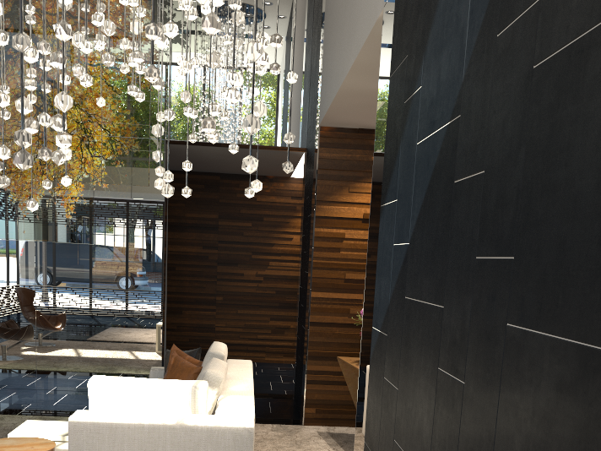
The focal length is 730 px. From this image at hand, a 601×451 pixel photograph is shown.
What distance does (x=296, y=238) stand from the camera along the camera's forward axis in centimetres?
1124

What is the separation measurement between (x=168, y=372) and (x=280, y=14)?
4317 mm

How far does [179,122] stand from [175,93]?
0.29 metres

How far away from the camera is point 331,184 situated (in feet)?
22.9

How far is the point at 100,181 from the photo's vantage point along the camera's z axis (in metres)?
7.27

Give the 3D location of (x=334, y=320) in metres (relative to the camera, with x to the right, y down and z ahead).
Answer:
(0.33, 0.89, 6.90)

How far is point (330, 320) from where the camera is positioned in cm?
690

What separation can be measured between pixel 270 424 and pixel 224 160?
4.05 m

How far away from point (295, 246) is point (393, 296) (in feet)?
27.1

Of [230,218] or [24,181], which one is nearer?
[24,181]

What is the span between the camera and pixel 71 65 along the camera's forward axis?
7297 mm

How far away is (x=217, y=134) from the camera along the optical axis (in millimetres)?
2603

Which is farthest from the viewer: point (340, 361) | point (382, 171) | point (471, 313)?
point (340, 361)

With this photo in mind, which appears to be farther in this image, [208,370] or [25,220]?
[25,220]

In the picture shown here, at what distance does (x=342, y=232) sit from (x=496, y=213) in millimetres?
5102

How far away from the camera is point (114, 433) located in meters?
3.86

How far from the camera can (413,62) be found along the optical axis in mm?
3000

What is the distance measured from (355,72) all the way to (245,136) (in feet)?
11.2

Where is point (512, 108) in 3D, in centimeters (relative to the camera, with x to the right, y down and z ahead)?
(49, -26, 181)

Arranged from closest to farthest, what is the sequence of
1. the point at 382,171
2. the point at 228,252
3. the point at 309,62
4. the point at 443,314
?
the point at 443,314 < the point at 382,171 < the point at 309,62 < the point at 228,252

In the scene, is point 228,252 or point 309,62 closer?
point 309,62

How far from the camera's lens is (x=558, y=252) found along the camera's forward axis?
1.45m

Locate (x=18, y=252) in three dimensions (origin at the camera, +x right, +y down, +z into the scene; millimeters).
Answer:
(-3099, 298, 8077)
